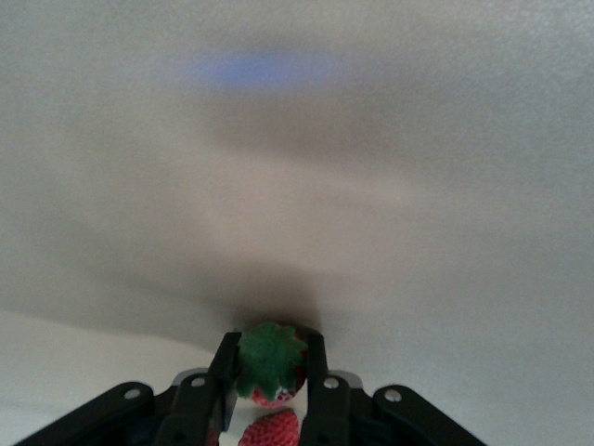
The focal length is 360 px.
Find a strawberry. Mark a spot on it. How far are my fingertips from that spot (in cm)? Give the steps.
Where the fingertips would meet: at (275, 355), depth ~ 16.4 cm
Strawberry: at (271, 355), depth ~ 13.6 cm
Forward = object depth - fingertip depth = 13.6 - 16.4 = -2.8 cm
Right of the fingertips ~ 0.0 cm
Down from the fingertips ~ -1.0 cm
Distance = sqrt(forward**2 + right**2 + down**2) = sqrt((-2.8)**2 + 0.0**2 + (-1.0)**2) = 3.0 cm
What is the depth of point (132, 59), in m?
0.103
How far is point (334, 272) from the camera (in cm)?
13.9
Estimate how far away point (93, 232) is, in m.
0.135
